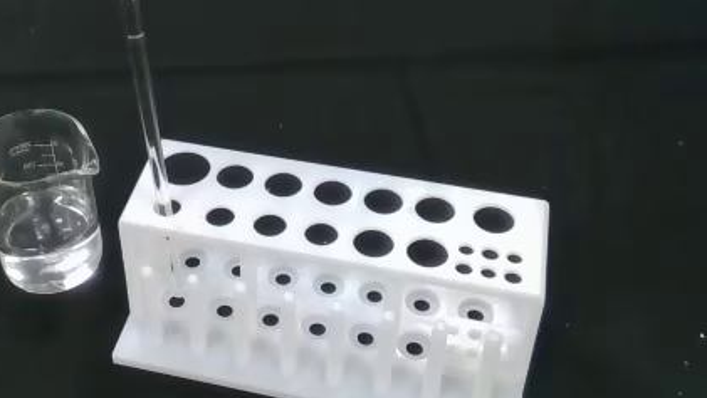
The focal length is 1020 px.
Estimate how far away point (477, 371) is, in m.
0.550
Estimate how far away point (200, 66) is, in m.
0.808
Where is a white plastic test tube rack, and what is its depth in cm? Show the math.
Location: (366, 294)
Opposite edges: (123, 249), (538, 326)
Span in the image = sqrt((538 - 123)**2 + (326 - 249)**2) = 422 px
True span ~ 22.6 cm
Distance = focal length * true span / span in the image = 1020 * 22.6 / 422 = 54.6 cm
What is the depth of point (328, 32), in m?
0.837
